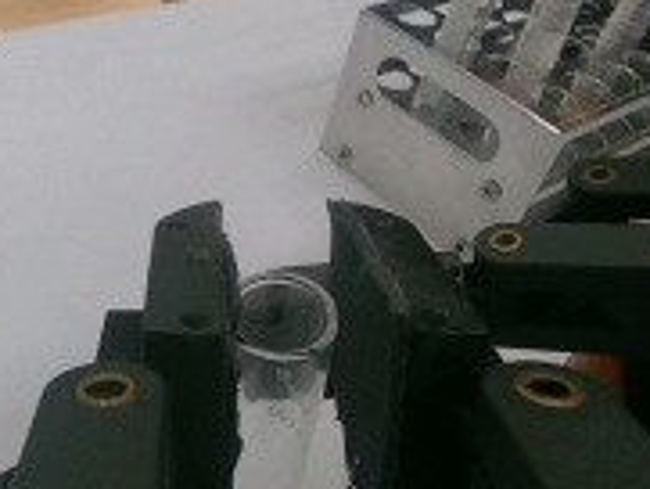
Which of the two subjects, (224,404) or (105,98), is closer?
(224,404)

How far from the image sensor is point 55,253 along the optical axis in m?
0.286

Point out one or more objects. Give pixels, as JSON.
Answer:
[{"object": "clear uncapped tube", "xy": [281, 357]}]

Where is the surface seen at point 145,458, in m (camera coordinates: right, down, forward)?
(-0.015, 0.017, 0.061)

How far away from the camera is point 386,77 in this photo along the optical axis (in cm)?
34.7

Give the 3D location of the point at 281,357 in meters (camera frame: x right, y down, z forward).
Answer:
(-0.006, 0.015, 0.107)

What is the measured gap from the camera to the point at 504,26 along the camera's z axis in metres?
0.353

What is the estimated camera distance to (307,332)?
0.119 m

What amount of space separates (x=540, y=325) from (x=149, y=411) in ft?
0.280

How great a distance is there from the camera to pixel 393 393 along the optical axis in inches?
3.27

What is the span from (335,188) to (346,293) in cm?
25.7

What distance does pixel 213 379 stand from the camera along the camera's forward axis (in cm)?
8.0

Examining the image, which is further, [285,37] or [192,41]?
[285,37]

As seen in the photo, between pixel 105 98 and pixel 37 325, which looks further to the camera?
pixel 105 98

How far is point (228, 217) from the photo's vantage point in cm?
32.8

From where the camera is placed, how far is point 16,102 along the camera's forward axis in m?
0.351

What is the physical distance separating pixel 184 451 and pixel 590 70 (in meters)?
0.301

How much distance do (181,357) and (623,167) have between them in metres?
0.082
